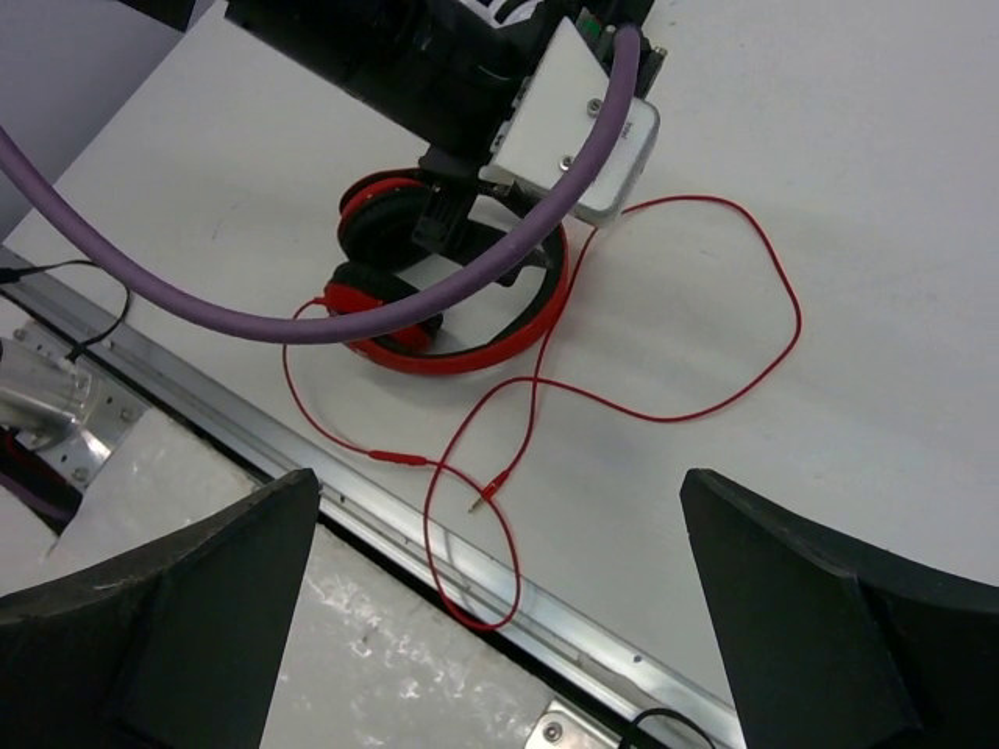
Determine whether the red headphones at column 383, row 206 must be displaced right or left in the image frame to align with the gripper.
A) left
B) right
B) right
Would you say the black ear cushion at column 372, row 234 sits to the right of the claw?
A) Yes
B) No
B) No
